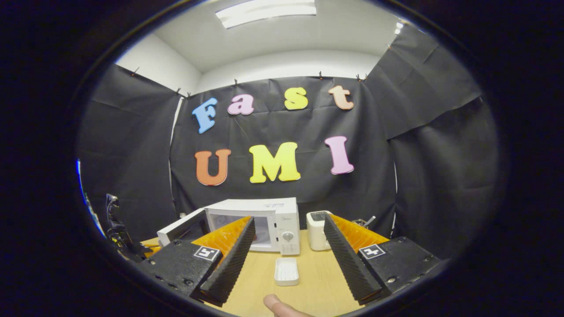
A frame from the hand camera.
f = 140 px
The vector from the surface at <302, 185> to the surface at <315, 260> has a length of 57.5 centimetres.
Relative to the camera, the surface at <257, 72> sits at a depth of 139.6 centimetres.
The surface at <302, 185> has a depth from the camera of 93.9 centimetres.
